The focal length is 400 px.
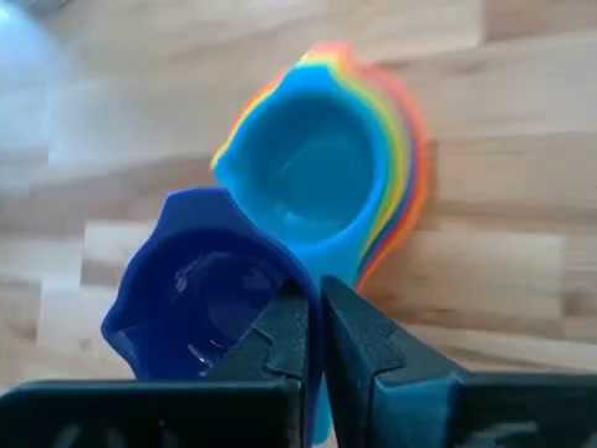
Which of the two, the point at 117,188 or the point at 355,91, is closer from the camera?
the point at 355,91

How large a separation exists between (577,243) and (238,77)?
193 millimetres

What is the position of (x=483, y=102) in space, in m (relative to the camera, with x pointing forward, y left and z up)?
(0.191, -0.085, 0.056)

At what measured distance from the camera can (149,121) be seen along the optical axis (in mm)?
263

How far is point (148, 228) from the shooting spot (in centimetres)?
25.5

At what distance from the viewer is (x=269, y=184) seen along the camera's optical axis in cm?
15.7

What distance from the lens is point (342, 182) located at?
0.147m

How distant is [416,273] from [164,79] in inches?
7.87

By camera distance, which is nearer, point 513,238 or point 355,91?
point 355,91

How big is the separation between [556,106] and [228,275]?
6.37 inches

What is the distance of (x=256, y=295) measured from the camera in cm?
11.5

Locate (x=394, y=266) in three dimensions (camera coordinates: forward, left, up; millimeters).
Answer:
(198, -46, -21)

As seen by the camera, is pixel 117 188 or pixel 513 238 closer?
pixel 513 238

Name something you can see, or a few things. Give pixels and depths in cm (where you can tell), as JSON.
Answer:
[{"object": "bowl", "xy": [280, 289]}, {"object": "purple cup", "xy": [195, 299], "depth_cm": 11.8}]

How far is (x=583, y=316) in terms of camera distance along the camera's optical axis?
0.557 ft

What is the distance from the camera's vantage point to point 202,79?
25.1cm

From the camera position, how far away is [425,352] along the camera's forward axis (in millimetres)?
67

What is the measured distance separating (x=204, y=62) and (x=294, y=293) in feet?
0.679
